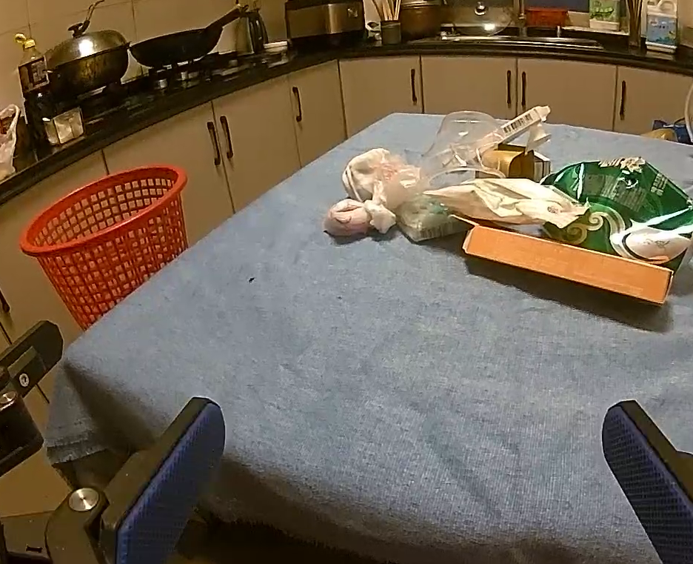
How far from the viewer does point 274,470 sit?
0.218m

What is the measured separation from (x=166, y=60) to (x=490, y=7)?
150.1 cm

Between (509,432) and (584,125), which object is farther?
(584,125)

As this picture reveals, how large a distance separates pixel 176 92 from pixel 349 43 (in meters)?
0.929

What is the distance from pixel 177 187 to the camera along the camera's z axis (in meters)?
0.439

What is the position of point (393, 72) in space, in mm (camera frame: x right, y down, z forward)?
(166, -825, 1648)

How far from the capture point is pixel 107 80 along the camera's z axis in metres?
1.067

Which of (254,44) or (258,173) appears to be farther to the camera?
(254,44)

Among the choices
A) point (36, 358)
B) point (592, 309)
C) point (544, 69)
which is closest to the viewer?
point (36, 358)

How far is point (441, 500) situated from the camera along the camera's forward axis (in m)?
0.188

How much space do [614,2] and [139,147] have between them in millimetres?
1982

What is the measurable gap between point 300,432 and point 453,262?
194 millimetres

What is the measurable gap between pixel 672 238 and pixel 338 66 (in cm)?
170.8

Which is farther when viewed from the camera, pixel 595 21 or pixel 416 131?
pixel 595 21

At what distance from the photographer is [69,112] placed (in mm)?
827

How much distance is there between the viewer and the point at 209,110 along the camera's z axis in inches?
46.36

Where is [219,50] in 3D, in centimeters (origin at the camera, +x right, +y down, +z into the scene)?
(-60.2, -101.8, 179.5)

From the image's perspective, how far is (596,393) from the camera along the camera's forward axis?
0.737 ft

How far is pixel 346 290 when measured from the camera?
13.65 inches

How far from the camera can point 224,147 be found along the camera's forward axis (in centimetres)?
127.1

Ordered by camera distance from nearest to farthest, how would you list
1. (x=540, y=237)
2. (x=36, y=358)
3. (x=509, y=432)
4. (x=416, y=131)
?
(x=36, y=358) < (x=509, y=432) < (x=540, y=237) < (x=416, y=131)

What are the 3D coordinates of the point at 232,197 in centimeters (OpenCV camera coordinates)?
(-35.4, -25.5, 135.2)

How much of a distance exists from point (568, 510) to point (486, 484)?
1.64 inches
